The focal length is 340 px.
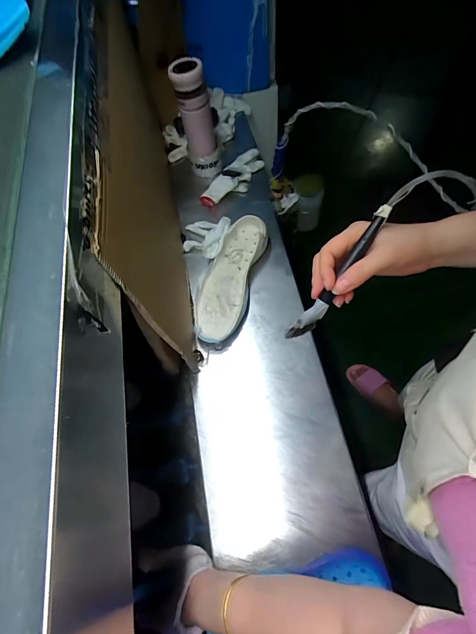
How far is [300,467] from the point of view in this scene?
0.537 metres

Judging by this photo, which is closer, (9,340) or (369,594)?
(9,340)

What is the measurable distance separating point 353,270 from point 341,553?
0.394 metres

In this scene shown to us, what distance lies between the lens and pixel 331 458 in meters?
0.538

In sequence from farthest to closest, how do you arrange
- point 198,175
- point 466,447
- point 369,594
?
point 198,175
point 369,594
point 466,447

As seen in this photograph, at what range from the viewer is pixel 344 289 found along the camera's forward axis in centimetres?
34.8

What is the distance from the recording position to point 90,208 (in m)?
0.279

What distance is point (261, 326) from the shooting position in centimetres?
65.7

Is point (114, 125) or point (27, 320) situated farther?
point (114, 125)

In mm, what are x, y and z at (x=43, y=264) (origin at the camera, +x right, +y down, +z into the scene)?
(-127, -34, 223)

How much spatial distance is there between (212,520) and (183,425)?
19.3 cm

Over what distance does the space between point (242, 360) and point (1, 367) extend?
46.5cm

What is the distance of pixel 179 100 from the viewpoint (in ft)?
2.307

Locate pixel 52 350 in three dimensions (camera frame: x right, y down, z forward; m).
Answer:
(-0.106, 0.019, 0.195)

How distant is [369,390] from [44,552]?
127.2 centimetres

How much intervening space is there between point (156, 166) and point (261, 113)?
38.2cm

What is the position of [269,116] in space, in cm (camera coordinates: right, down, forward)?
(9.6, -60.5, 103.1)

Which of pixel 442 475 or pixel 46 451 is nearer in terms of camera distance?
pixel 46 451

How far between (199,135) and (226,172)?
0.102 meters

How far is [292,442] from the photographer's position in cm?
55.9

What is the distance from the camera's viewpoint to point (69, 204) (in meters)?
0.248

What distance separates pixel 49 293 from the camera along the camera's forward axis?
212 mm

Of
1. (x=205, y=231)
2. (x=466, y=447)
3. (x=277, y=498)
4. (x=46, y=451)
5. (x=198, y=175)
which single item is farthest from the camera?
(x=198, y=175)
